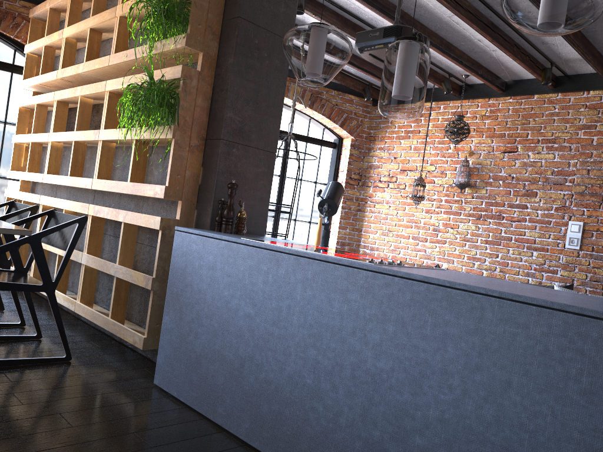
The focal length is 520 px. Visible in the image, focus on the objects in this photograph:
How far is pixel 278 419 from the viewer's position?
6.73ft

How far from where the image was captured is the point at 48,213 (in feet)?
10.5

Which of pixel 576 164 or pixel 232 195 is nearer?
pixel 232 195

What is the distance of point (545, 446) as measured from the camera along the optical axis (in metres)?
1.36

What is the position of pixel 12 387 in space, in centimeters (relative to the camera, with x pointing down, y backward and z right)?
(74, -243, -135)

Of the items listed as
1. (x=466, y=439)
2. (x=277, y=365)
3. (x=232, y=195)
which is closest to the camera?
(x=466, y=439)

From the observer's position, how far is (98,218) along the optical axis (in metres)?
3.50

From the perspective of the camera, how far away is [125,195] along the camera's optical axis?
141 inches

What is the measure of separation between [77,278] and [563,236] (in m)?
4.33

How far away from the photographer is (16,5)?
489 cm

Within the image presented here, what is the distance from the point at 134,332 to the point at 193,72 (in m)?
1.47

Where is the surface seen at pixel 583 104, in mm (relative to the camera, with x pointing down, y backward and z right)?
(-1187, -4959, 2676)

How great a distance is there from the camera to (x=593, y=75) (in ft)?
16.0

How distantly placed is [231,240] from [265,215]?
78 cm

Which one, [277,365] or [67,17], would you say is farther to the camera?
[67,17]

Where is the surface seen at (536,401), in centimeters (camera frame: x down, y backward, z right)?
(45, -138, 62)

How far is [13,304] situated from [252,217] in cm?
231

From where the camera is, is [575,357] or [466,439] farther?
[466,439]

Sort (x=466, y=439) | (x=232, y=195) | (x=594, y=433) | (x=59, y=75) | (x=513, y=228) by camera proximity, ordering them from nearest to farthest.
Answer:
1. (x=594, y=433)
2. (x=466, y=439)
3. (x=232, y=195)
4. (x=59, y=75)
5. (x=513, y=228)

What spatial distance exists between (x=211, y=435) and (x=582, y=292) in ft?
13.0

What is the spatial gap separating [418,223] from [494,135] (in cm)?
129

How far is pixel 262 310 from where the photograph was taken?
2.17m

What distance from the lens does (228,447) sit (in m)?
2.13
